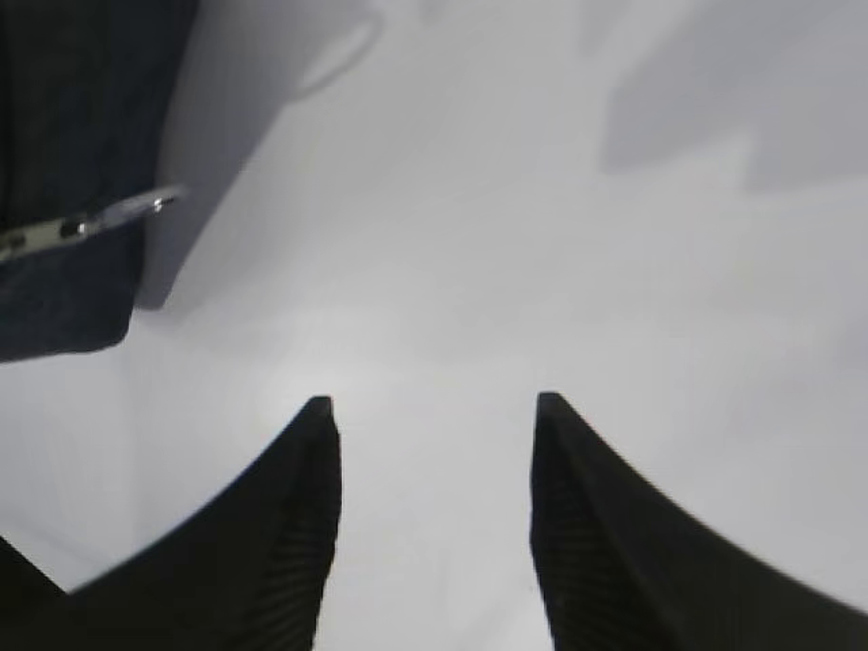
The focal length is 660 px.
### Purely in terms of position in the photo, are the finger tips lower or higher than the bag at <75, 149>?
Lower

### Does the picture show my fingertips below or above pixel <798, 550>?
Above

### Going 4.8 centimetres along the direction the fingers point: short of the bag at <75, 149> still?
Yes

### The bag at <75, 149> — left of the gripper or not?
Yes

